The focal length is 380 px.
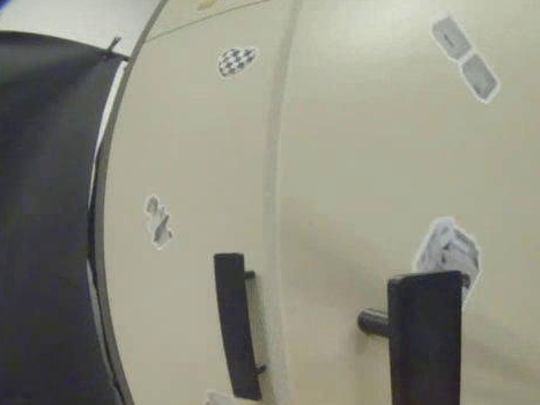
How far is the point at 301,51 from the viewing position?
0.35 m

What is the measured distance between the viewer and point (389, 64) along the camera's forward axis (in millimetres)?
307

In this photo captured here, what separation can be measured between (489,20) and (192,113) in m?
0.31

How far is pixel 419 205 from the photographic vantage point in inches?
10.68

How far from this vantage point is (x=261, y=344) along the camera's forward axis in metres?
0.33

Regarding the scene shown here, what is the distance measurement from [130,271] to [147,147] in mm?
152

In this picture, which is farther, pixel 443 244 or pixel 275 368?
pixel 275 368

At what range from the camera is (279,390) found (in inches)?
12.42

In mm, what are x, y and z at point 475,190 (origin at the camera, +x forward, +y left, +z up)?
(255, -156, 16)

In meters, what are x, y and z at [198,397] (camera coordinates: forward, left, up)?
(0.356, 0.099, -0.225)

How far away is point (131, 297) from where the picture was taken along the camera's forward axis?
0.40 metres

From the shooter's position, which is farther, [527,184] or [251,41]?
[251,41]

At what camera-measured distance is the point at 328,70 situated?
332 mm

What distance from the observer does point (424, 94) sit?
287 millimetres

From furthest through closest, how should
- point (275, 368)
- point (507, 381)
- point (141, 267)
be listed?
point (141, 267), point (275, 368), point (507, 381)

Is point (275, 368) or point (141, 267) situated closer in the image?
point (275, 368)

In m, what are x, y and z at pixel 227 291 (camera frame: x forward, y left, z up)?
(0.306, 0.039, -0.080)

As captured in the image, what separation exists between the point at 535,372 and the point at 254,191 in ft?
1.00

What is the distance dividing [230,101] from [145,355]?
32.0 centimetres

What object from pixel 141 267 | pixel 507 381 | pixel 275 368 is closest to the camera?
pixel 507 381

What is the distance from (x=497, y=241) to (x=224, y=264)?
0.22 m

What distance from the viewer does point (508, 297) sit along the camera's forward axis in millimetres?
231

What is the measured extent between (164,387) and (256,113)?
34.2cm
